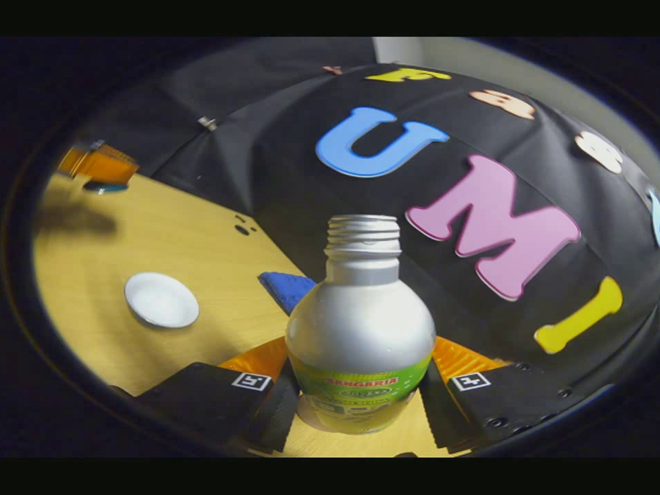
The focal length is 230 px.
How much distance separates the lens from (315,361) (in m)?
0.077

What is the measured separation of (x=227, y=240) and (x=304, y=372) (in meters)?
0.431

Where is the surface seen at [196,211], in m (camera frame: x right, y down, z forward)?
(-0.322, -0.098, 0.448)

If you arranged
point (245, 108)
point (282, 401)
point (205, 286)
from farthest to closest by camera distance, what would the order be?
point (245, 108) → point (205, 286) → point (282, 401)

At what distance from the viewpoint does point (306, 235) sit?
613 mm

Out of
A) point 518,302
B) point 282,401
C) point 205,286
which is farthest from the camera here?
point 518,302

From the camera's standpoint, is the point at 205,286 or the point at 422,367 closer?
the point at 422,367

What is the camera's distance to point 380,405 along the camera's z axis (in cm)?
7.8

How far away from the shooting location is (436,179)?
460mm

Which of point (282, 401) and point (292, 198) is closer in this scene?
point (282, 401)

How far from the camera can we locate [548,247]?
1.078 ft

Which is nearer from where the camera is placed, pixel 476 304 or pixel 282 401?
pixel 282 401

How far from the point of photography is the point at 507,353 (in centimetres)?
35.2

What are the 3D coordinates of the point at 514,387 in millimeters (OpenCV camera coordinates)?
(68, 62, 43)

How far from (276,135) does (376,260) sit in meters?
0.624

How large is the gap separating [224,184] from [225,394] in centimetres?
65.5

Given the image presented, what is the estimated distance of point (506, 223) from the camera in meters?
0.385

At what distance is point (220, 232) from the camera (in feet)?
1.476

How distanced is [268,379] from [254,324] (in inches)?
9.07

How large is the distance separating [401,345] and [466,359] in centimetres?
4.8

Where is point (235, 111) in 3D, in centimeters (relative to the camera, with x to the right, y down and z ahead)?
(-28.8, -43.7, 46.4)

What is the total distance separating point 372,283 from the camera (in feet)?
0.283

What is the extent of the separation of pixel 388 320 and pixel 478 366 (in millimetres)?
58
